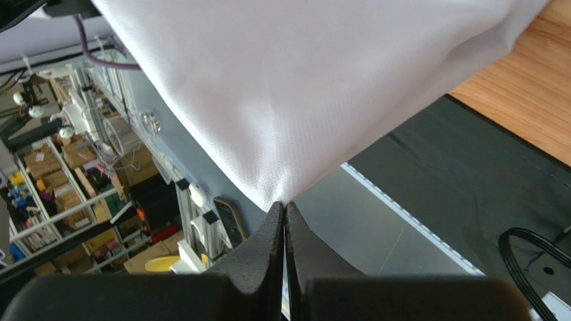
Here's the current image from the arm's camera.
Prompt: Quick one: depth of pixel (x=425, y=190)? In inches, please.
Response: Approximately 11.7 in.

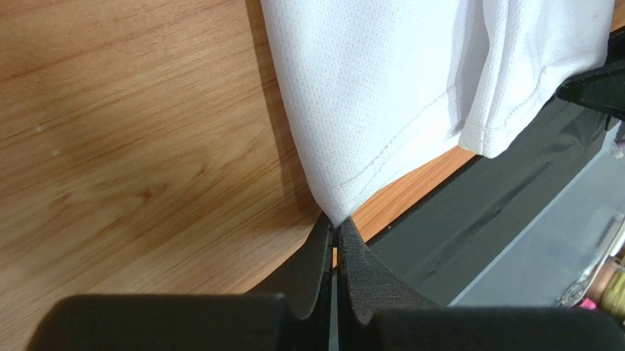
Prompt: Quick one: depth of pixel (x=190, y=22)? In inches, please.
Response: Approximately 3.6 in.

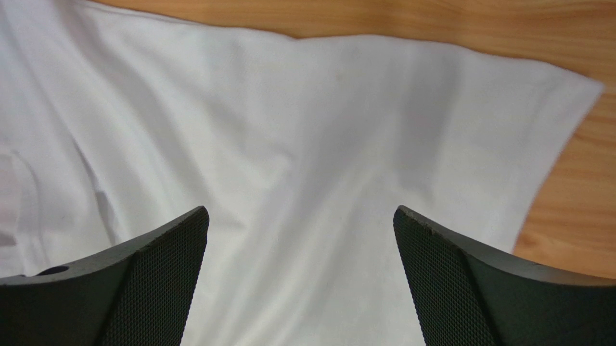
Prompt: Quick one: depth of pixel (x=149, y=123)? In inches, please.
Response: Approximately 9.4 in.

